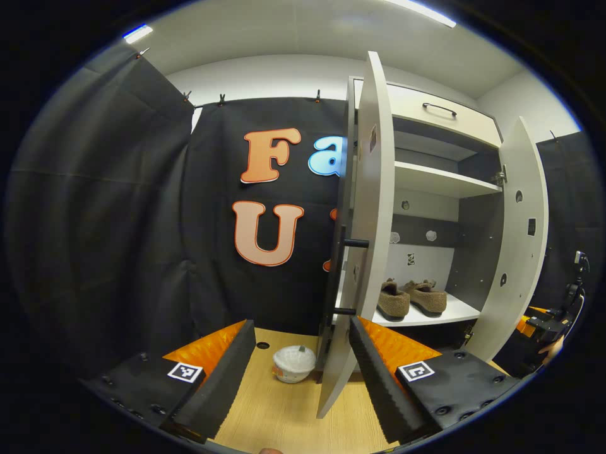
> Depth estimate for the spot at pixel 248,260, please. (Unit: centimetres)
94.9 centimetres, roughly.
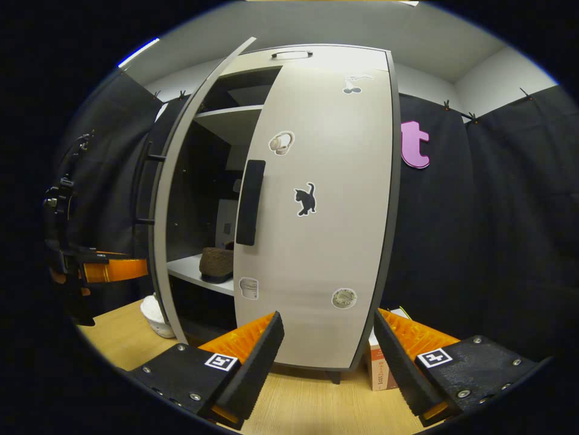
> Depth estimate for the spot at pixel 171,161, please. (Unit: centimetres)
42.9 centimetres, roughly.
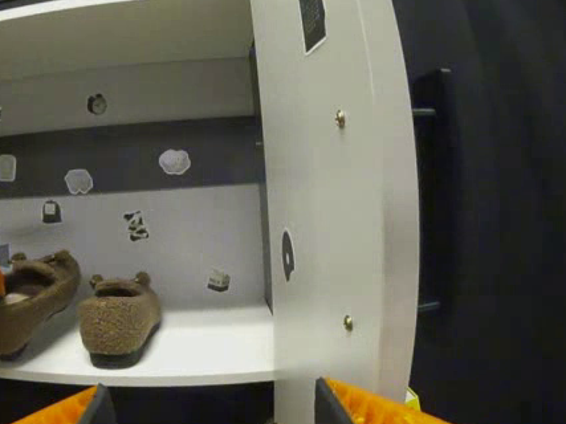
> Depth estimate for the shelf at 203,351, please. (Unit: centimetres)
48.4 centimetres, roughly.
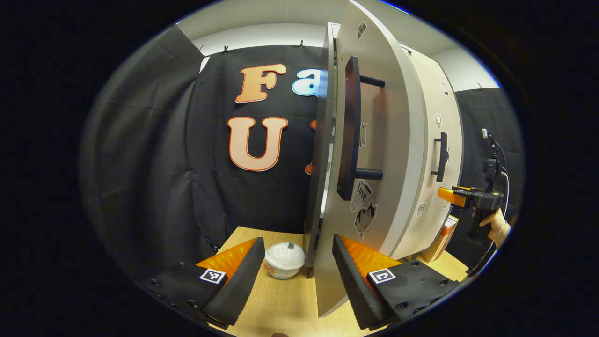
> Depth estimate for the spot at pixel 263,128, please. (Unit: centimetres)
76.2 centimetres, roughly.
